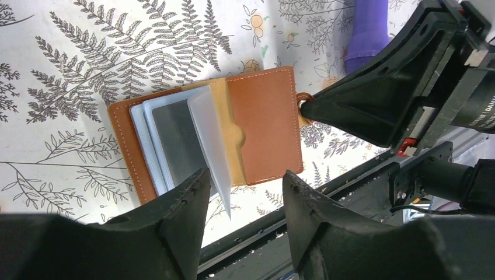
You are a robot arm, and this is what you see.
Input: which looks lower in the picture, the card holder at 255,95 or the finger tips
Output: the finger tips
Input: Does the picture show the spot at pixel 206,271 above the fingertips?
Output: no
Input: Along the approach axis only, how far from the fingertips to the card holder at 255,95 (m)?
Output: about 0.087 meters
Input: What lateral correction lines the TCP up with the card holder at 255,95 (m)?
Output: 0.008 meters right
